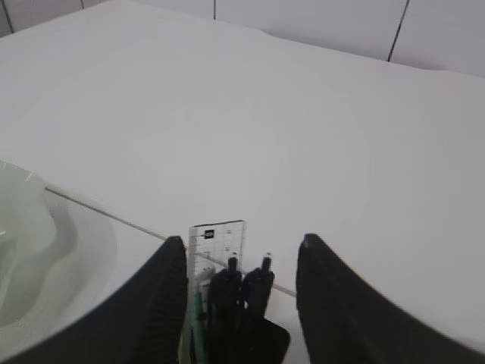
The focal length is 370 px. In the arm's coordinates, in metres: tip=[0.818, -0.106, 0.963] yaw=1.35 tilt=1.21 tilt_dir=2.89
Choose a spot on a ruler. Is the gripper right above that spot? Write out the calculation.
Ruler: pixel (215, 246)
Spot straight below the gripper: (224, 356)
Gap right in the image: about -0.008 m
Gap up in the image: about 0.038 m
Image right, in the arm's axes = (cos(yaw), sin(yaw)) = (cos(1.35), sin(1.35)) = (0.219, 0.976)
Image up, in the arm's axes = (-sin(yaw), cos(yaw)) = (-0.976, 0.219)
Move = gap right * image right + gap up * image up = -0.008 * (0.219, 0.976) + 0.038 * (-0.976, 0.219) = (-0.039, 0.001) m
Goal = tip + move = (0.818, -0.106) + (-0.039, 0.001) = (0.779, -0.105) m
Distance to move = sqrt((-0.039)^2 + 0.001^2) = 0.039 m
Lined up (within 0.02 m)? 0.039 >= 0.02, so no
